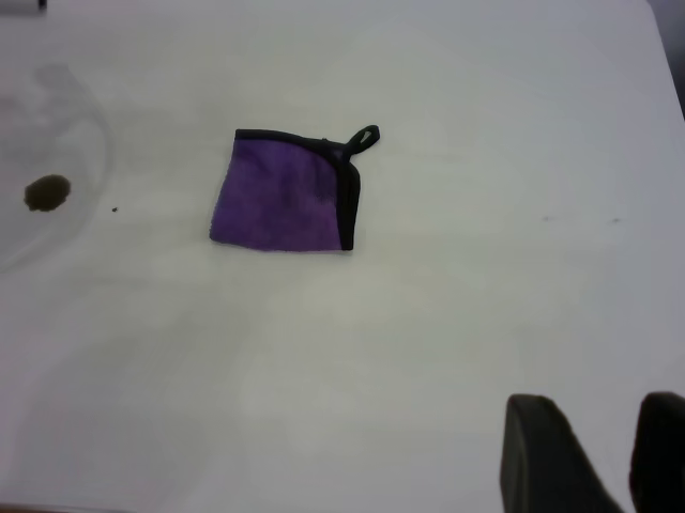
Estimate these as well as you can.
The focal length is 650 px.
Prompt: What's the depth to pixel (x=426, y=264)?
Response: 21.0 in, roughly.

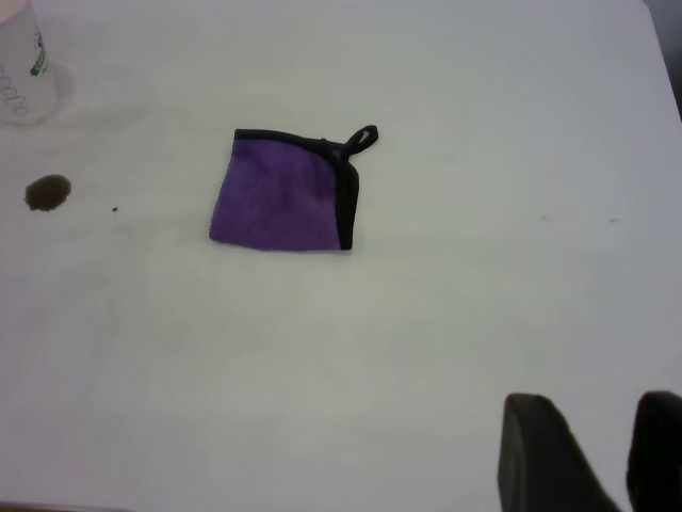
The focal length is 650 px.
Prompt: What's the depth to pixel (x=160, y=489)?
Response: 17.4 in, roughly.

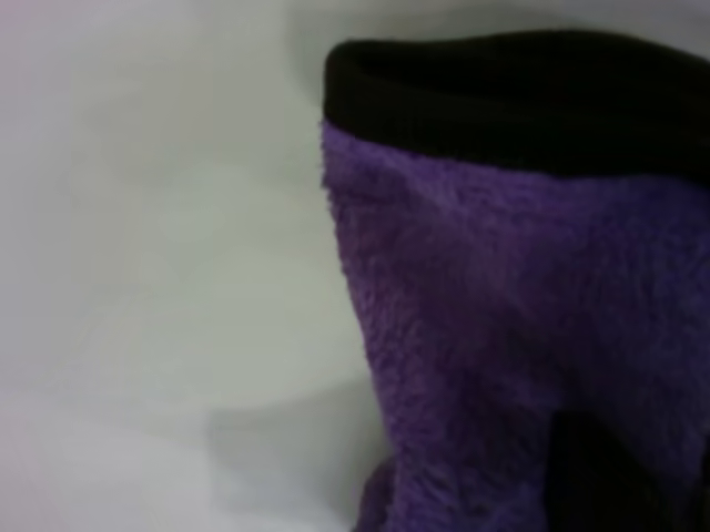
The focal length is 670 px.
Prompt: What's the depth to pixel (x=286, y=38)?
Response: 5.0 in, roughly.

